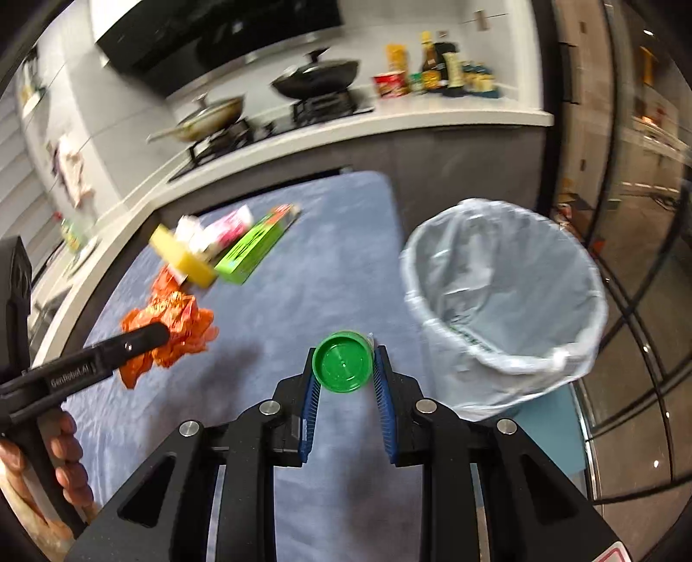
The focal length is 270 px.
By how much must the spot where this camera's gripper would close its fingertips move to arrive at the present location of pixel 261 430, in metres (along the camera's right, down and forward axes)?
(-0.026, 0.003, -0.062)

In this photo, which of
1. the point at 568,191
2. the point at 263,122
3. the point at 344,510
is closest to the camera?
the point at 344,510

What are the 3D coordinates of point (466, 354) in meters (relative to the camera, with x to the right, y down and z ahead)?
(0.098, 0.052, 0.202)

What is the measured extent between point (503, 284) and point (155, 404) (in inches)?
21.07

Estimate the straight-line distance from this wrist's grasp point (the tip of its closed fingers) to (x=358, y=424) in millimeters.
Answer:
90

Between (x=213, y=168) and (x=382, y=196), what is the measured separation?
55.2cm

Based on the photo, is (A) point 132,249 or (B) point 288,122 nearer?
(A) point 132,249

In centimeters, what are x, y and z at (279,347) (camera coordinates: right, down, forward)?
(-6.8, 5.6, 25.7)

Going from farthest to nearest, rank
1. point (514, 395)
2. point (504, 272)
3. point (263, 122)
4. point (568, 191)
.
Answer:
point (263, 122) → point (568, 191) → point (504, 272) → point (514, 395)

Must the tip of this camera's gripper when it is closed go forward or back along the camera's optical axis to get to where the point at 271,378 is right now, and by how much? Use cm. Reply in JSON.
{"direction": "forward", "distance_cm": 10.5}

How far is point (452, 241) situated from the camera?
34.8 cm

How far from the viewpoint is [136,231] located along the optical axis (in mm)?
641

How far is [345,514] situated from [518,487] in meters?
0.155

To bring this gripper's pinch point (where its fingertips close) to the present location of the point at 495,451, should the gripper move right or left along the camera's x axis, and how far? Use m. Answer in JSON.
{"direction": "right", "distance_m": 0.041}

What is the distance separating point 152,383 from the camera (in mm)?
261

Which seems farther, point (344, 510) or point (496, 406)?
point (496, 406)

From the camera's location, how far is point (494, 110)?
53.5 centimetres

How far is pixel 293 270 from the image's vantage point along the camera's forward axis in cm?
33.4

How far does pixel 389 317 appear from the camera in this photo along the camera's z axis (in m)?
0.252

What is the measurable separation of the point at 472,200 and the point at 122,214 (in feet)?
3.584

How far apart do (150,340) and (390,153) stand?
0.705 m

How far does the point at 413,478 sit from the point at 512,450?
131 mm

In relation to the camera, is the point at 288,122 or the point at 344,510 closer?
the point at 344,510

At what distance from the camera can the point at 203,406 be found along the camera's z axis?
227 mm

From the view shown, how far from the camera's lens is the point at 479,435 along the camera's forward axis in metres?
0.066

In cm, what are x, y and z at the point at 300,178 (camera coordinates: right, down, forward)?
(-13.5, -32.3, 71.4)

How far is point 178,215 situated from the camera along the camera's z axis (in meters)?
0.770
